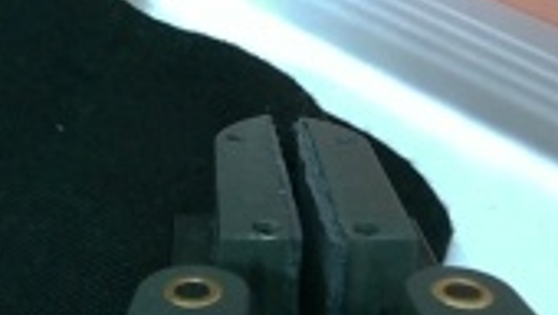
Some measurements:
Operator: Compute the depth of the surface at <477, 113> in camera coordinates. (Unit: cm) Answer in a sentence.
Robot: The scene depth at the surface at <477, 113> is 14.9 centimeters.
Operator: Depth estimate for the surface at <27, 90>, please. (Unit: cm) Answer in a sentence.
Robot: The camera is separated from the surface at <27, 90> by 14.7 centimeters.
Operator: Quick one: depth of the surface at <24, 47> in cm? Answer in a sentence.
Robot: Along the camera's viewing axis, the surface at <24, 47> is 15.6 centimeters out.
